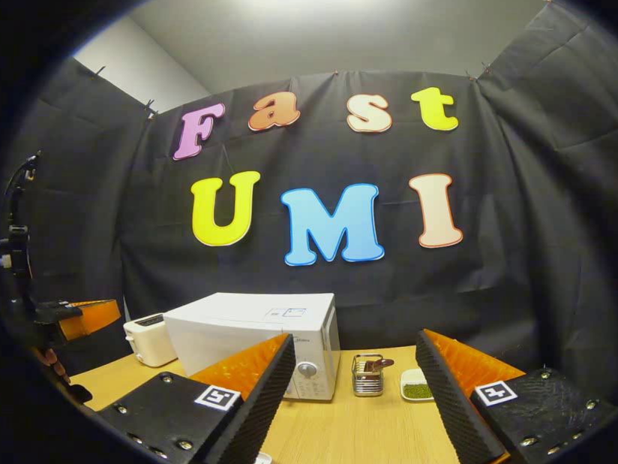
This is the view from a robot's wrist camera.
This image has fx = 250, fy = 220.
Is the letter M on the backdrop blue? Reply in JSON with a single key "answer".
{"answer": "yes"}
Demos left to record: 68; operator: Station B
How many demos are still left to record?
68 demos
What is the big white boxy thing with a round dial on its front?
A microwave
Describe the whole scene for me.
A gripper with black and orange fingers reaches over a light wooden table holding a white microwave, a small white appliance beside it, a little metal item and a small dish with something green. Behind the table hangs a black cloth with colourful letters spelling "Fast UMI".
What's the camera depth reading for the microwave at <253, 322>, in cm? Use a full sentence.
In camera coordinates, the microwave at <253, 322> has a depth of 48.9cm.
